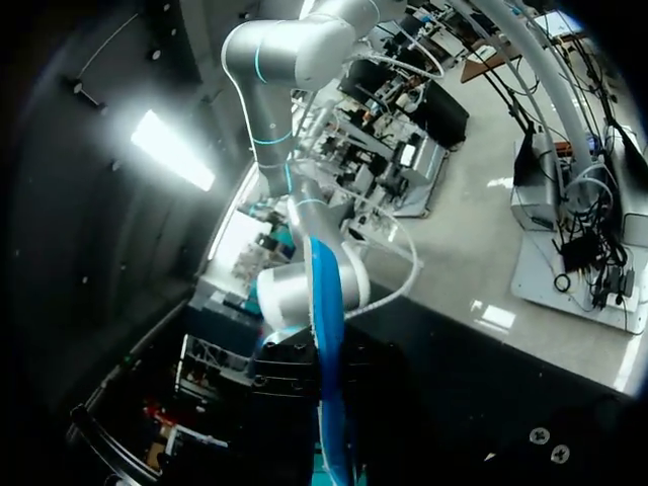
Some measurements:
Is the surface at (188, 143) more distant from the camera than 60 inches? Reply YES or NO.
YES
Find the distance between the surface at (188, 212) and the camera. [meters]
Looks like 3.679 meters.
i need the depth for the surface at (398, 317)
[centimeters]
Maybe 45.8 centimeters.
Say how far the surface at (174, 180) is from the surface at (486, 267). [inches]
About 164.2 inches, straight-line.
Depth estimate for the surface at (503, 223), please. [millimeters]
Depth: 929 millimeters.
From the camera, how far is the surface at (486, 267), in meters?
0.948 meters.
